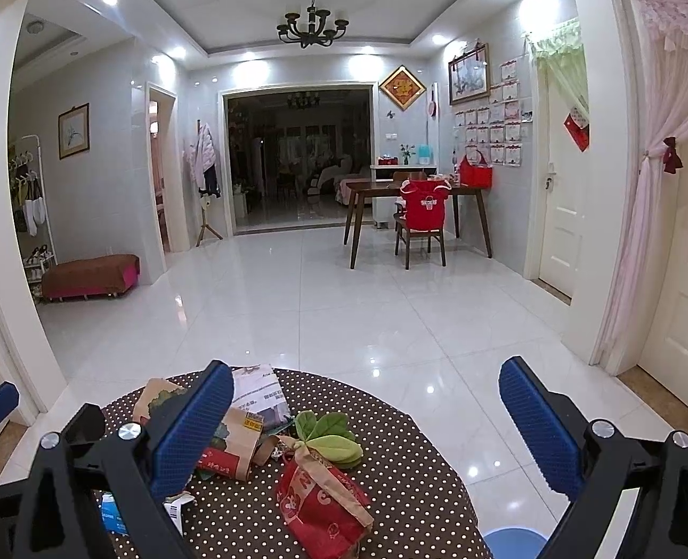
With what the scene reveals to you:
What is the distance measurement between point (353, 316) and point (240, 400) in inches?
72.46

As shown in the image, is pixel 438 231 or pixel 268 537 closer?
pixel 268 537

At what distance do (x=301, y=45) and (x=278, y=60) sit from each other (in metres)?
1.609

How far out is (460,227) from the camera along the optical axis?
3.878 metres

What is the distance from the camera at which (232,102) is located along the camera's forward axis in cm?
432.0

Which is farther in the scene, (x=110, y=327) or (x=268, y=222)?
(x=268, y=222)

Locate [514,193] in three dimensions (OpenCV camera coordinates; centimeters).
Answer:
(156.3, -79.1, 268.7)

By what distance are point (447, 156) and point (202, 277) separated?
3.313 meters

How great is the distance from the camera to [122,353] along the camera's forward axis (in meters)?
1.815

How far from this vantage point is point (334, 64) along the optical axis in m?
3.958

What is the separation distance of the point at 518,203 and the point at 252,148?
13.898 ft

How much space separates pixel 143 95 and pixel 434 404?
3780 millimetres

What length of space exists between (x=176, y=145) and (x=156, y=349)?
2.921 m

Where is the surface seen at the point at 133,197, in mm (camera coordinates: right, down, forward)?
(-2132, -800, 2756)

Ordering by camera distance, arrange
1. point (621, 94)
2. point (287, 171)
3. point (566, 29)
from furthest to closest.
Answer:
point (287, 171)
point (566, 29)
point (621, 94)

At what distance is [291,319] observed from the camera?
2220 millimetres

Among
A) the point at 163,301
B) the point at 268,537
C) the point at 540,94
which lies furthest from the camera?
the point at 163,301

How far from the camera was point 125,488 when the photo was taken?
0.048 meters

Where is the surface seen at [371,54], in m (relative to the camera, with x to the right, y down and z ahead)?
(0.348, -3.212, 3.917)

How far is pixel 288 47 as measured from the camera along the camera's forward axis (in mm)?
3516

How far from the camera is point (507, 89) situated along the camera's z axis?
243.7 cm

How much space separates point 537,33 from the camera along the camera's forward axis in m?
1.737

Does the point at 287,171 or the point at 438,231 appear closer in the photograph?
the point at 438,231
